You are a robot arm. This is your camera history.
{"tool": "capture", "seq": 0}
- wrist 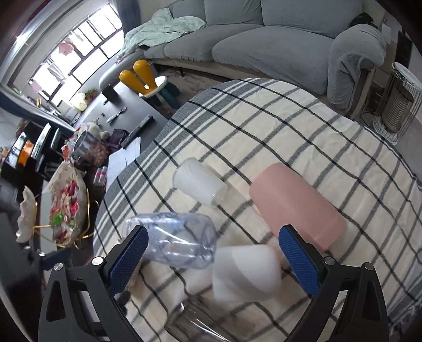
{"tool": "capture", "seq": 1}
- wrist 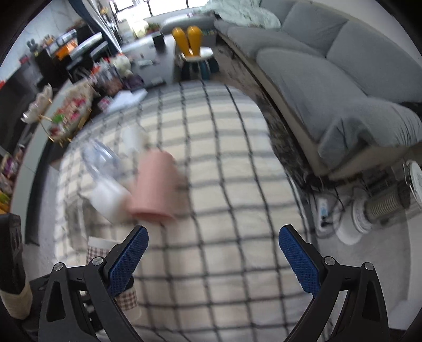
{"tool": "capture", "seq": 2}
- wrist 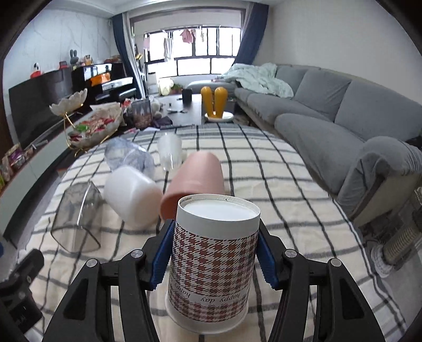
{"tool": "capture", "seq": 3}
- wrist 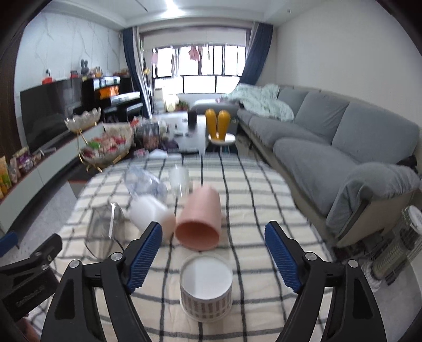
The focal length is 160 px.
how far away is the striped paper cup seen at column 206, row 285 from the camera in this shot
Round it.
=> 12 cm.
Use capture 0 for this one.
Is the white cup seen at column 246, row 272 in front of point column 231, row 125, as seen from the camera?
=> Yes.
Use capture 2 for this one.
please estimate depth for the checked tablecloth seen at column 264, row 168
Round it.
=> 30 cm.
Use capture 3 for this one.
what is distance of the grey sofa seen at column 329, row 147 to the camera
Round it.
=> 101 cm.
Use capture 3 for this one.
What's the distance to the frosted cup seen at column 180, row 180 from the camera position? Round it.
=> 36 cm.
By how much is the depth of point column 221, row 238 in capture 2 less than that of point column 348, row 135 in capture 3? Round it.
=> 84 cm.
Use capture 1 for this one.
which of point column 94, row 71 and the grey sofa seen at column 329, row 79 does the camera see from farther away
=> Point column 94, row 71.
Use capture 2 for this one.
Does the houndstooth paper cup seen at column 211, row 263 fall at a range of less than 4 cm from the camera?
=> No.
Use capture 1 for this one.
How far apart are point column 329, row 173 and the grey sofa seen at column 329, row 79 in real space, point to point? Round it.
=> 50 cm.
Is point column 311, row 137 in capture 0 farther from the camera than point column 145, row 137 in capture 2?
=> No.
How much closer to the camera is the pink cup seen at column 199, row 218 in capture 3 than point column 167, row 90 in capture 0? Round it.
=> 91 cm.
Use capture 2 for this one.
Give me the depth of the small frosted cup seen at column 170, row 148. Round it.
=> 28 cm.
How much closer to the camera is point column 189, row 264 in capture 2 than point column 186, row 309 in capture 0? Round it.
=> 10 cm.
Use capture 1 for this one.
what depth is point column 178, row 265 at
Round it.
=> 23 cm.
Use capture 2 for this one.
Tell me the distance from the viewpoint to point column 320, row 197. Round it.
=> 24 cm.
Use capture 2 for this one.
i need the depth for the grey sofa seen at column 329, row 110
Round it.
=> 107 cm.
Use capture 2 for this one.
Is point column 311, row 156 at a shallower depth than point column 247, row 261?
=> No.
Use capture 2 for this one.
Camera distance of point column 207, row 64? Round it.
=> 359 cm.
